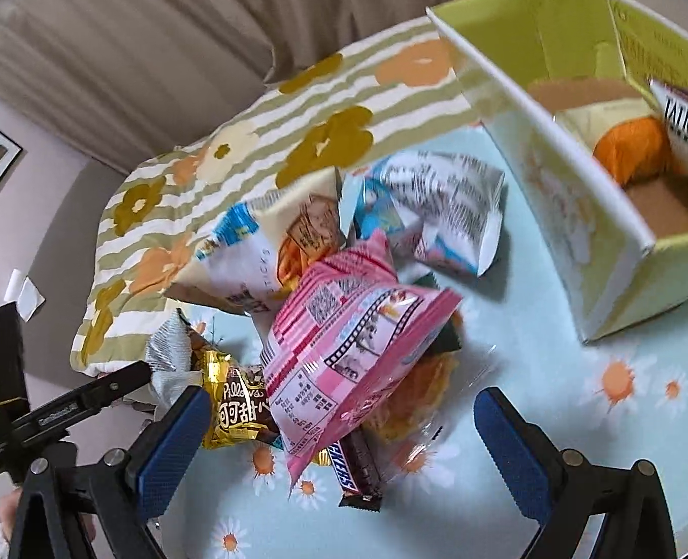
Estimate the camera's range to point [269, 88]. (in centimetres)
around 117.0 cm
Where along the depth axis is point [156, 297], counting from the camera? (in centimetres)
around 73.2 cm
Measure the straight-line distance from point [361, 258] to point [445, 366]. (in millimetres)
around 85 mm
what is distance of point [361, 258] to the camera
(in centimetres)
around 16.5 cm
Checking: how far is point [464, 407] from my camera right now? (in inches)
around 7.2 in
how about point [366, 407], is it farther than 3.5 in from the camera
yes
